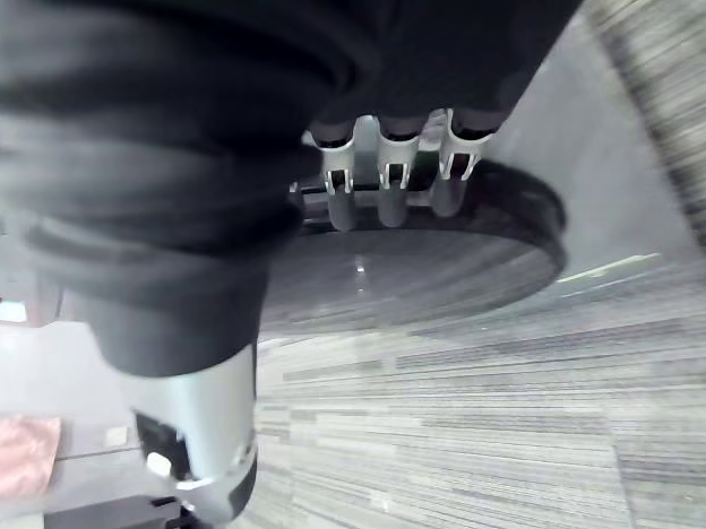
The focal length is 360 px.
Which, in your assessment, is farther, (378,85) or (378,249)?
(378,249)

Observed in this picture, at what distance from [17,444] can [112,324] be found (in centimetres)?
182.3

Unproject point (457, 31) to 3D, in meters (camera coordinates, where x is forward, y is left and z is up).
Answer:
(0.071, -0.020, 0.044)

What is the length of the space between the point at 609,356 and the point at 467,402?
21.9cm

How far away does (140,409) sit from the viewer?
0.08 m

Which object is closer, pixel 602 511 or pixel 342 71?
pixel 342 71

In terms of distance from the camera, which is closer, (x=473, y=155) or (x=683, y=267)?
(x=473, y=155)

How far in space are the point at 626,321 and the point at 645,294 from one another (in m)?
0.04

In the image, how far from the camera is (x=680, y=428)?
0.41 meters

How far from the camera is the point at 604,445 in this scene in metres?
0.46

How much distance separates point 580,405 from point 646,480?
0.333 feet

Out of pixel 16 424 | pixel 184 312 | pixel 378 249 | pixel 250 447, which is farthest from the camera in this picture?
pixel 16 424

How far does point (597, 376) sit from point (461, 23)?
52.6 centimetres

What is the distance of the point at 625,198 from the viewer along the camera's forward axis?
13.09 inches

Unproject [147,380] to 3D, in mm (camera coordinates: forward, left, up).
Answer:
(71, 43, -24)

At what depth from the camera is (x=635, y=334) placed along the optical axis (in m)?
0.44

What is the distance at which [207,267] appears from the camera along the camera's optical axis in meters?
0.06

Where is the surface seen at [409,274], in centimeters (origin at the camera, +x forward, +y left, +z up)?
(29.9, -4.6, -0.8)

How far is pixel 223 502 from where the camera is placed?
0.352 ft

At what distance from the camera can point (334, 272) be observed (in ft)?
0.95

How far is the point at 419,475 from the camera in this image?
25.59 inches

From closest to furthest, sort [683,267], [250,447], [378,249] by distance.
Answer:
[250,447], [378,249], [683,267]

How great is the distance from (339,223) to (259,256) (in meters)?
0.11
